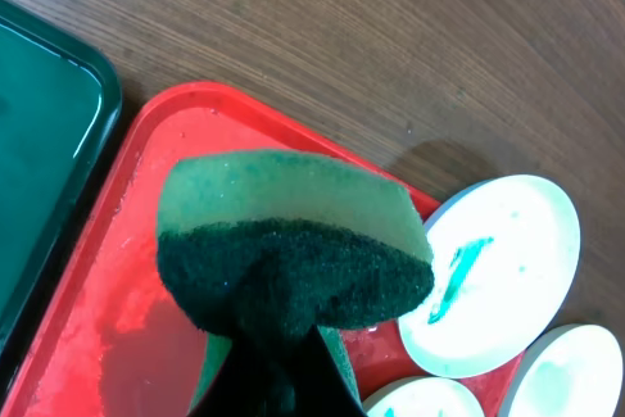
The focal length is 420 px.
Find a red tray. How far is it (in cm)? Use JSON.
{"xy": [111, 367], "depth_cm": 26.3}
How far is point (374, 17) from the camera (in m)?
0.298
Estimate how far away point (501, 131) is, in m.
0.363
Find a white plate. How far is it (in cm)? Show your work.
Position in the image: (505, 227)
Edge pixels: (464, 376), (521, 176)
Span in the image = √((521 − 464)² + (376 − 176)²) = 208 px
Physical span ≈ 18.3 cm
Depth = focal length × physical span ÷ span in the image = 420 × 18.3 ÷ 208 = 37.0 cm
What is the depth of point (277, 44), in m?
0.274
